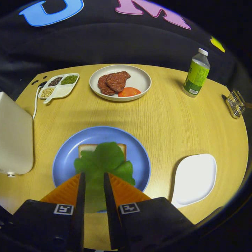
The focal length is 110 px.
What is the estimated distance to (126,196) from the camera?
87mm

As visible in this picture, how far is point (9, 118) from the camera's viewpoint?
161mm

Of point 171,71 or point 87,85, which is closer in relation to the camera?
point 87,85

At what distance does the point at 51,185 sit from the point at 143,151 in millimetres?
230

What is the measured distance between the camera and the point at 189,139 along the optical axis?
268mm

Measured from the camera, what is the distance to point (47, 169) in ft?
0.694

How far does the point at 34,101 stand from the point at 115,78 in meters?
0.335

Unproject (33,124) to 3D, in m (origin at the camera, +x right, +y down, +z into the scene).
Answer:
(-0.295, -0.008, 0.281)

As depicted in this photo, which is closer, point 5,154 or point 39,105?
point 5,154

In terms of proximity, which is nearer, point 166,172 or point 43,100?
point 166,172

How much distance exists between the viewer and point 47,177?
201mm

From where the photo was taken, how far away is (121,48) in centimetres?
41.8

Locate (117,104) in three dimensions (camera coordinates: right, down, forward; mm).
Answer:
(-24, -71, 324)

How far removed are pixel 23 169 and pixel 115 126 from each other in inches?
10.37

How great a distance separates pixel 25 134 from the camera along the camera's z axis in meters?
0.212

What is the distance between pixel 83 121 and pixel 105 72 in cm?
25.3

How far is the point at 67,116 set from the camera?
300 mm

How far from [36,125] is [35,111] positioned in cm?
7.3

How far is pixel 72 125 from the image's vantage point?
0.931 ft

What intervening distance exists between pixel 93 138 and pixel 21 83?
0.836m

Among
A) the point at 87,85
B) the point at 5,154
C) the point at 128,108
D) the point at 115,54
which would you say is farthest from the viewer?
the point at 115,54

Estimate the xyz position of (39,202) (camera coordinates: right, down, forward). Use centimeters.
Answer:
(-5.8, 6.6, 4.7)

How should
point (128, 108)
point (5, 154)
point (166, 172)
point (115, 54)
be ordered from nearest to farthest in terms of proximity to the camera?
point (5, 154) → point (166, 172) → point (128, 108) → point (115, 54)
